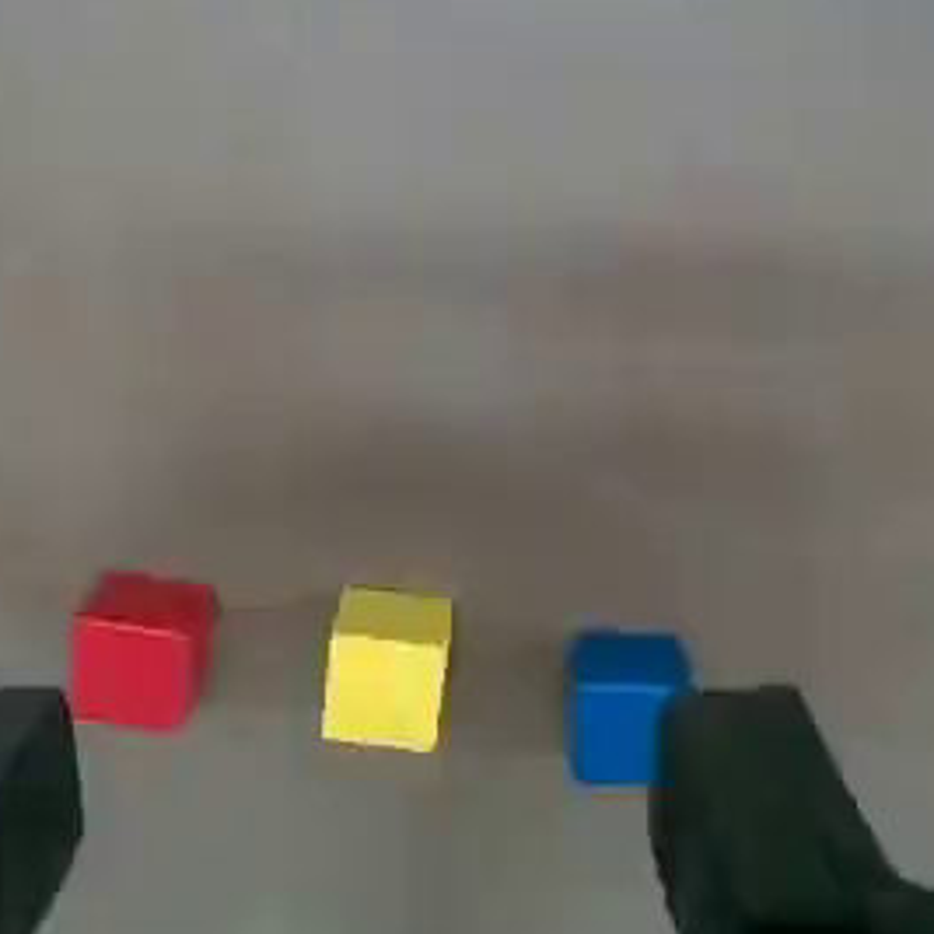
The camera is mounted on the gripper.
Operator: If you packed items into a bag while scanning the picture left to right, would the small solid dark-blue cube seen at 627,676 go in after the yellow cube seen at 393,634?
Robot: yes
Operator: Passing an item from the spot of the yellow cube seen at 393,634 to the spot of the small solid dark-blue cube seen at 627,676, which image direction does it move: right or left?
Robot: right
